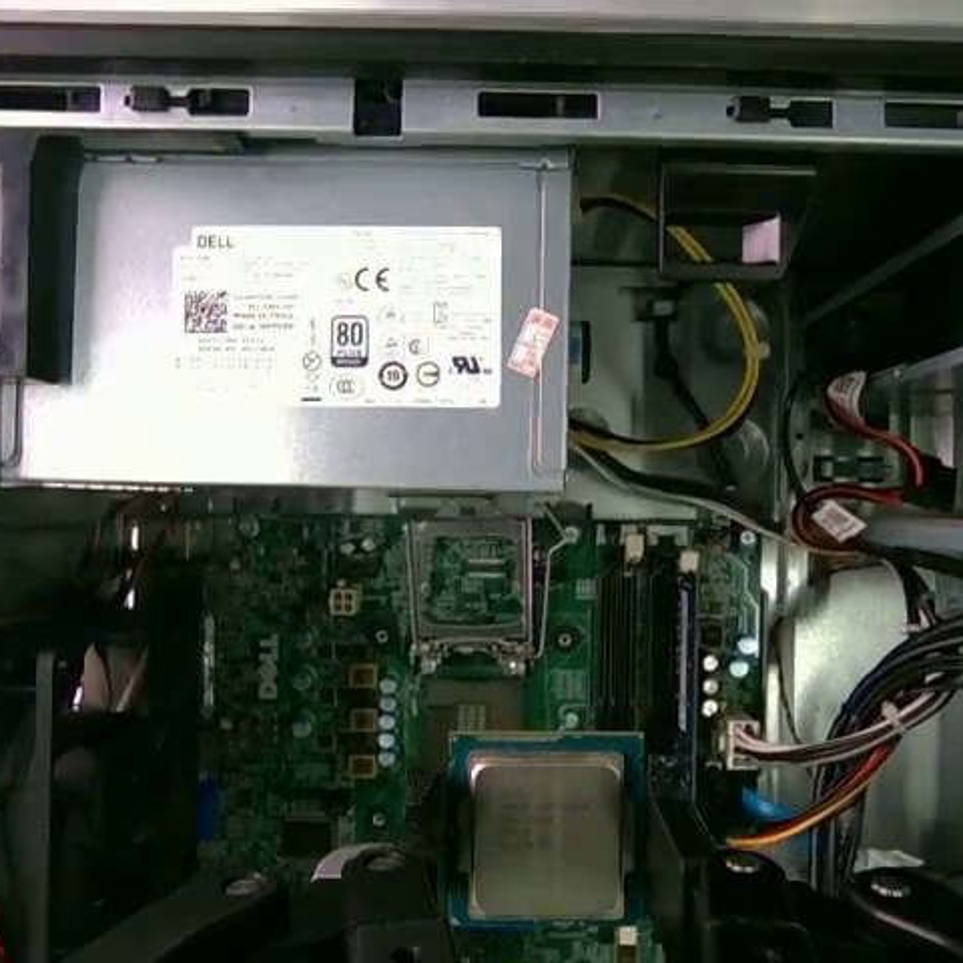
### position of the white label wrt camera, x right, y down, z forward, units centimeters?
(-4.8, -4.0, 18.6)

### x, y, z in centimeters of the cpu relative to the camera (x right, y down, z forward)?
(0.9, 6.4, 15.0)

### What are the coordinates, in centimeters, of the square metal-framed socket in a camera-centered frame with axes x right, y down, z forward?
(-1.2, 3.5, 32.4)

